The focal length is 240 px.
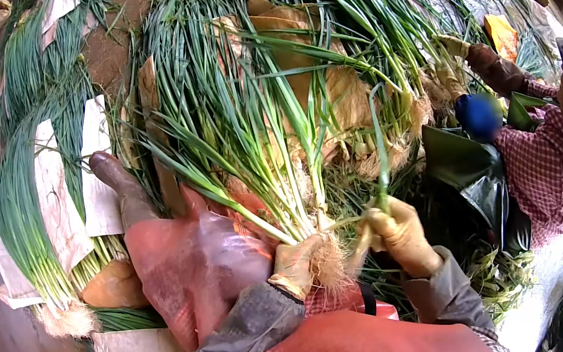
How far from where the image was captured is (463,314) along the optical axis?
0.241 meters

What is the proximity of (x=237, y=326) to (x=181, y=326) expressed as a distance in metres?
0.142

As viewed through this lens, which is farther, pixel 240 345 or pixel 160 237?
pixel 160 237

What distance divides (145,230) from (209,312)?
244mm

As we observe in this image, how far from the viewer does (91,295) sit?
573 millimetres

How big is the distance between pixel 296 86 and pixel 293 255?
464mm

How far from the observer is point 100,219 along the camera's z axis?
2.153 feet

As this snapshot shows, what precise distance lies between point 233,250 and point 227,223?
1.94 inches

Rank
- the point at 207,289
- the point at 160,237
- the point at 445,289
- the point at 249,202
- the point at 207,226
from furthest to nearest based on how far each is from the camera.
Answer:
the point at 249,202
the point at 160,237
the point at 207,226
the point at 207,289
the point at 445,289

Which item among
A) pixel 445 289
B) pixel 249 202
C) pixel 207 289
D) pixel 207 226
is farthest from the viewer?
pixel 249 202

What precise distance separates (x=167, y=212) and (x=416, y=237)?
66.5 cm

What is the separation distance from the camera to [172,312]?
360mm

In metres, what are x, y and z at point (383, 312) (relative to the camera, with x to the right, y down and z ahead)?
(0.195, 0.258, 0.382)

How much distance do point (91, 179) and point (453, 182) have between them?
1.068 meters

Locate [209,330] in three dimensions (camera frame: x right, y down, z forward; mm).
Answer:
(-122, 257, 336)

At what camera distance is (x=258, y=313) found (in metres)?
0.303

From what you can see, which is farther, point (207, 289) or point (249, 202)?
point (249, 202)

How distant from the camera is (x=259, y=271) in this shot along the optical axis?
1.224ft

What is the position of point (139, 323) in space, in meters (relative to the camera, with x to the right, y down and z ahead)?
(-0.478, 0.483, 0.599)

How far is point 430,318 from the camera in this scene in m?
0.269

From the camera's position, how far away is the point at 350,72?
571 millimetres

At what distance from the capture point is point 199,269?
0.355m

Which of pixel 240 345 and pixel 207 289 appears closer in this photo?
pixel 240 345
